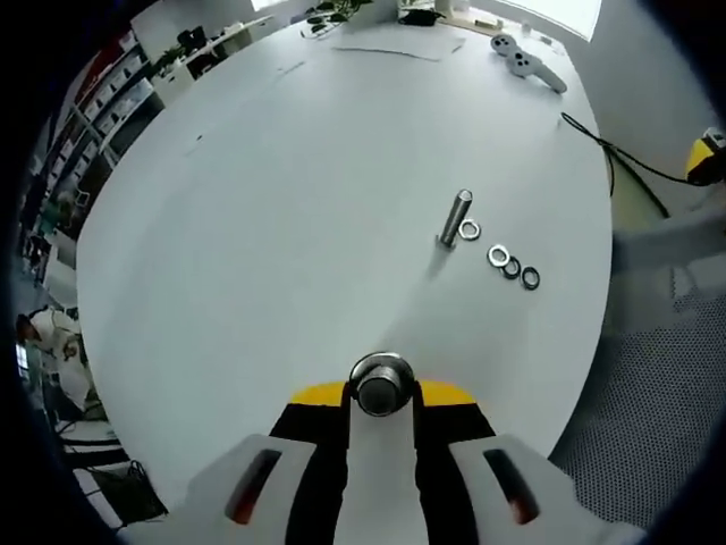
- How far into the scene is point (x=553, y=229), counting from the camera?
- 17.7 centimetres
- Estimate depth: point (x=175, y=335).
- 16.8 centimetres
- Let me know whether point (x=261, y=301) is farther from the camera than 8 centimetres.
- Yes
- Can you tell me which is farther away, point (x=260, y=452) or point (x=477, y=125)?
- Point (x=477, y=125)
- Tell me how far it is between point (x=175, y=335) and point (x=260, y=452).
- 20.5 centimetres
- Work out how far point (x=365, y=338) is from the camera's viewpoint.
- 16.1 centimetres
- Tell me the distance between point (x=261, y=301) and point (x=553, y=229).
- 26.3 centimetres
